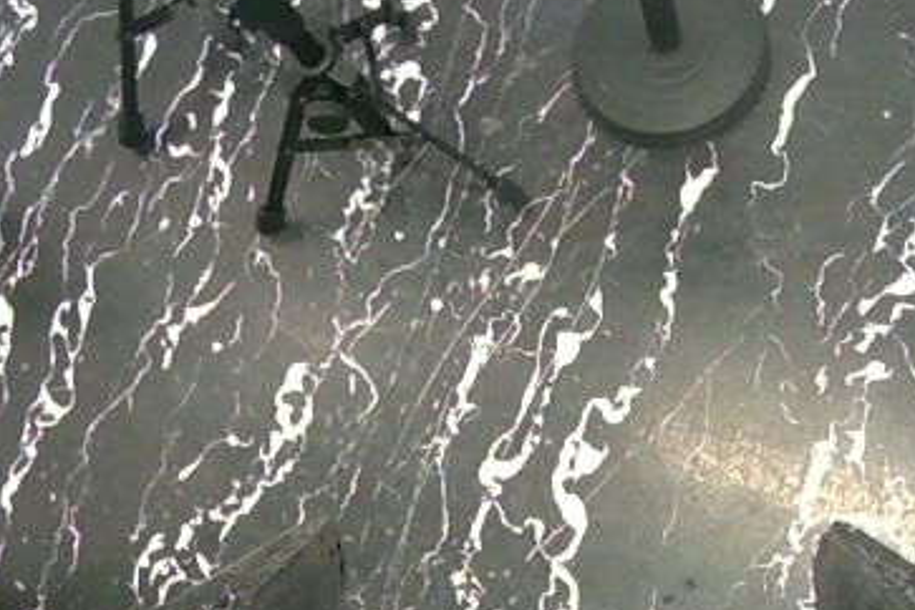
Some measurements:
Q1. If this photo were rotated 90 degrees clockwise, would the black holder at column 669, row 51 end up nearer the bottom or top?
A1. bottom

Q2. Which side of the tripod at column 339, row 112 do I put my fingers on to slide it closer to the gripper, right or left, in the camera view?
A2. left

